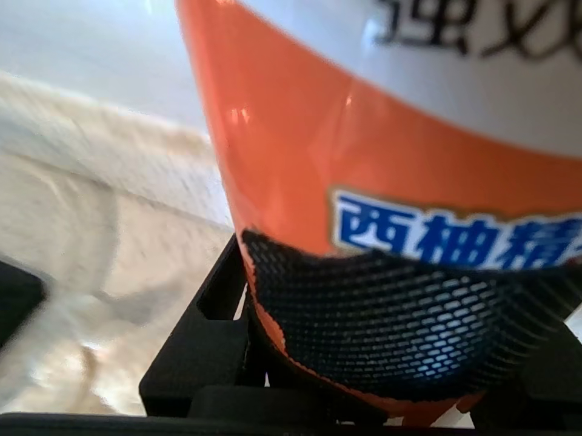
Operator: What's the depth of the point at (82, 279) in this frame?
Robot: approx. 0.171 m
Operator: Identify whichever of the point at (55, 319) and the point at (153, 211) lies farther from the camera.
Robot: the point at (153, 211)
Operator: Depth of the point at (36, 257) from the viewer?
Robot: approx. 0.179 m
